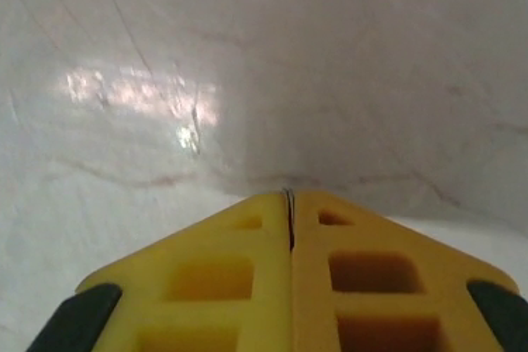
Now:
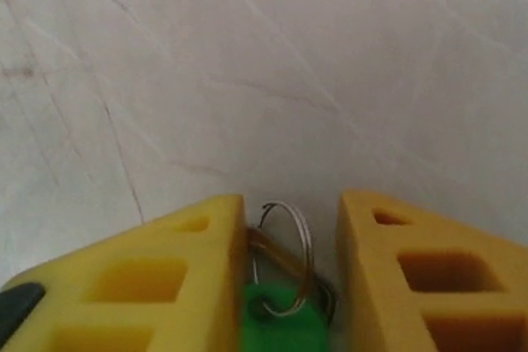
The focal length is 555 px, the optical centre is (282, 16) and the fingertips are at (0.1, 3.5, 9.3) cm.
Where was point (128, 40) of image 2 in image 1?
out of view
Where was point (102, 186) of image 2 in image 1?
[106, 51]
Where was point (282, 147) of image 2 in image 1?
[306, 15]
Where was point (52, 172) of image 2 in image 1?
[49, 36]
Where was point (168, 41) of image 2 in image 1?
out of view
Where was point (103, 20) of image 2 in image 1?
out of view
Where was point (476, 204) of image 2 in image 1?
[513, 77]
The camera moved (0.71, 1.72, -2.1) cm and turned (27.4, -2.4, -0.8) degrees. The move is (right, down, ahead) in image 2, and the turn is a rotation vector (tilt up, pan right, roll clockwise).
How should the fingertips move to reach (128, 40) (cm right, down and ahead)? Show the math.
In image 1: out of view, so can't triangulate
Estimated depth: about 10.8 cm
Right of the camera = (x - centre x) * depth / focal length = (128 - 282) * 10.8 / 555 = -3.0 cm
Down from the camera = (y - centre y) * depth / focal length = (40 - 16) * 10.8 / 555 = 0.5 cm
From the fingertips = (right, down, depth) - fingertips = (-3.0, 0.5, 10.8) - (0.1, 3.5, 9.3) = (-3.1, -3.0, 1.5) cm
If I closed now, would that point be between the fingertips? no
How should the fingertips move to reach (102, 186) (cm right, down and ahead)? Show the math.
In image 1: (106, 51)
Lens distortion: small
With the camera's turn undone = (106, 51) rotated by (-27.4, 2.4, 0.8) degrees = (103, 344)
Disparity in y = 344 - 186 = 158 px
Pixels from centre = 344 - 16 = 328 px
Depth = (focal length * move down - pixels from centre * move ahead) / disparity = (555 * 1.72 - 328 * (-2.1)) / 158 = (954.6 - (-688.8)) / 158 = 1643.4 / 158 = 10.4 cm
Right of the camera = (x - centre x) * depth / focal length = (102 - 282) * 10.4 / 555 = -3.4 cm
Down from the camera = (y - centre y) * depth / focal length = (186 - 16) * 10.4 / 555 = 3.2 cm
From the fingertips = (right, down, depth) - fingertips = (-3.4, 3.2, 10.4) - (0.1, 3.5, 9.3) = (-3.5, -0.3, 1.1) cm
If I closed now, would that point be between the fingertips? maybe
